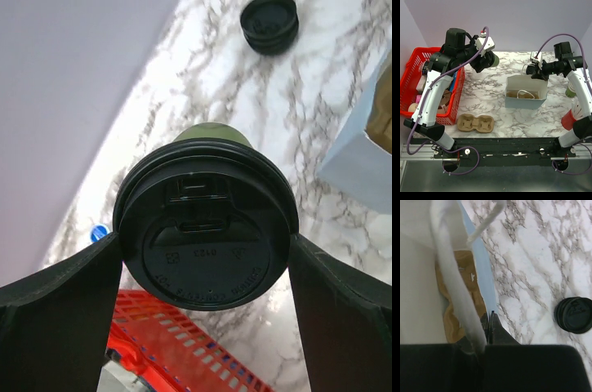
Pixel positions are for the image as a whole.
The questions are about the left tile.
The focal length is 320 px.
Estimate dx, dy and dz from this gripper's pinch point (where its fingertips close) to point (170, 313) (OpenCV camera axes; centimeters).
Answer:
(-4.4, 16.1, 34.7)

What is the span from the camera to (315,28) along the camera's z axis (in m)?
0.537

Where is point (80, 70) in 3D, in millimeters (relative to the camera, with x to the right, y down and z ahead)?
(-197, -215, 563)

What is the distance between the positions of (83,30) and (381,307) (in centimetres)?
59.8

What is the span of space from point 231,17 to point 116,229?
0.593 meters

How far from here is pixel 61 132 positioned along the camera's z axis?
0.590m

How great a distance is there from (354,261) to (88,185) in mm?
517

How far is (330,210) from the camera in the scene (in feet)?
1.572

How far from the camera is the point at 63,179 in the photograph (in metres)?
0.643

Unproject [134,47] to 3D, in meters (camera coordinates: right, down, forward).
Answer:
(-0.119, -0.290, 0.632)

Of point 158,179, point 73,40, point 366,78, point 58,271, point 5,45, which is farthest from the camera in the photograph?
point 73,40

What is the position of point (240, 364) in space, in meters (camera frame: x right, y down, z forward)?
(0.068, 0.259, 0.481)

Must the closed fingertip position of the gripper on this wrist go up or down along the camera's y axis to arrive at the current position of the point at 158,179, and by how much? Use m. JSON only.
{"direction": "up", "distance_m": 0.027}

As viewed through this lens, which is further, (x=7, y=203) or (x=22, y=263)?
(x=22, y=263)

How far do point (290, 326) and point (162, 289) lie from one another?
39.0 centimetres

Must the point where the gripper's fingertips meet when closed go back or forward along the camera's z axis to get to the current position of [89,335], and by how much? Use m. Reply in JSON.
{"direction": "back", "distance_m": 0.042}

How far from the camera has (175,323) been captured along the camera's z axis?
475 millimetres

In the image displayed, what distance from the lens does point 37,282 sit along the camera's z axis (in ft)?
0.296

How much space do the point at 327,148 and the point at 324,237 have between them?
14.2 centimetres

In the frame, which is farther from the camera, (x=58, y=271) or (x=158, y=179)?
(x=158, y=179)

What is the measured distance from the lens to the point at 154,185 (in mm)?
130

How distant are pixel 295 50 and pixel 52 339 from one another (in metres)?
0.583

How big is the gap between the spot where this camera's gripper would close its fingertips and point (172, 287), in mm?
28

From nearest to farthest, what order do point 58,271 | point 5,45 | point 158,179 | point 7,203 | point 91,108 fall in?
1. point 58,271
2. point 158,179
3. point 5,45
4. point 7,203
5. point 91,108

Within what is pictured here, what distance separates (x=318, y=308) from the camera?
0.097 m

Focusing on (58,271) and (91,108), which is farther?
(91,108)

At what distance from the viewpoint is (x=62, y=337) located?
90 millimetres
